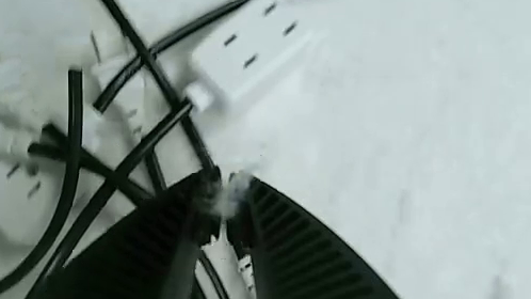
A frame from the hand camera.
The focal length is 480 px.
From the image, the width of the plug at 239,60 is estimated at 3.2 cm.
Judging from the image, the plug at 239,60 is about 5.7 cm long.
